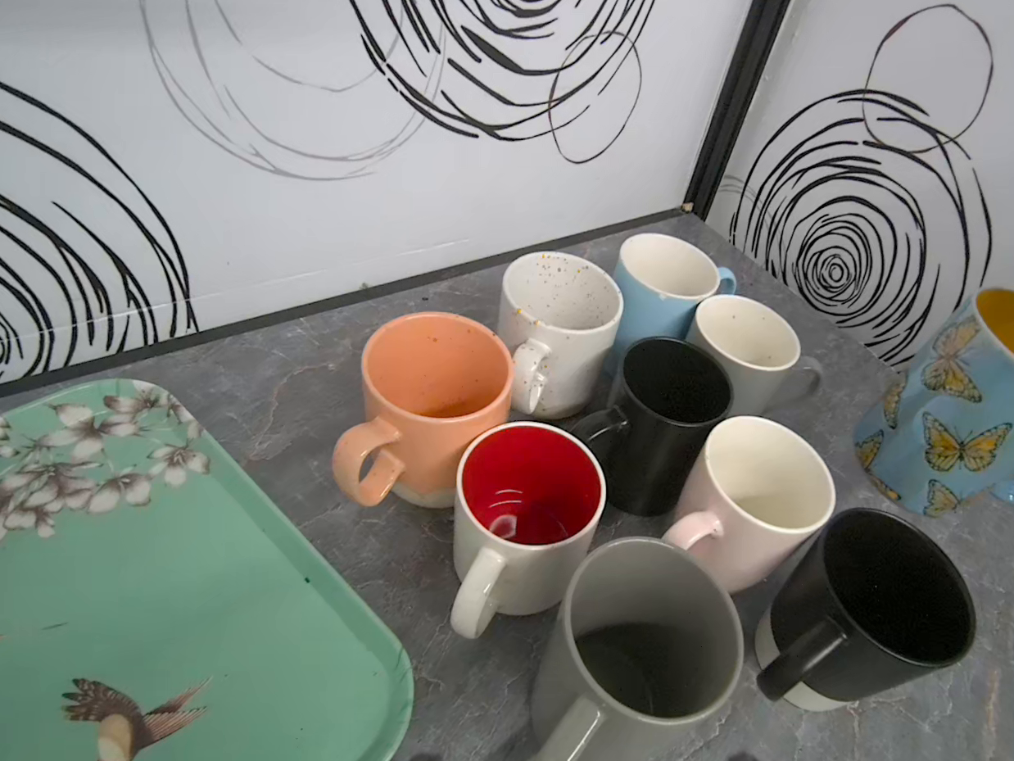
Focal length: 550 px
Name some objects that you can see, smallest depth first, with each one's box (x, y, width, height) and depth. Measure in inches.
black mug: [755, 509, 221, 200]; 13.5 in
pink mug: [663, 416, 172, 176]; 14.2 in
orange mug: [333, 312, 181, 196]; 14.9 in
black mug: [572, 337, 159, 179]; 15.9 in
white speckled mug: [496, 251, 127, 168]; 17.5 in
light blue mug: [607, 233, 129, 136]; 18.3 in
white mug gray handle: [767, 357, 56, 52]; 21.8 in

